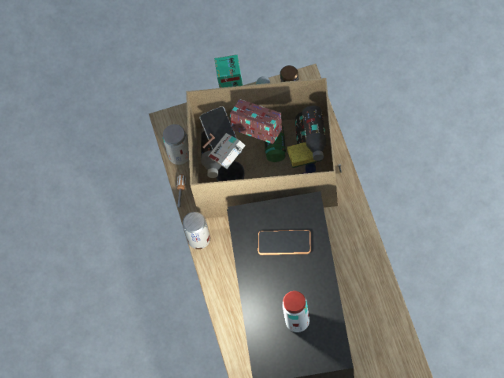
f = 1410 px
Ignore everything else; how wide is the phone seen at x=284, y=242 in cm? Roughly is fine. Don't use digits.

Six centimetres

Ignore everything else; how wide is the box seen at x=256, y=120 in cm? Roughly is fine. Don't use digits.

Nine centimetres

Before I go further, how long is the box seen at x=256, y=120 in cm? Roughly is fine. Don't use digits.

Fifteen centimetres

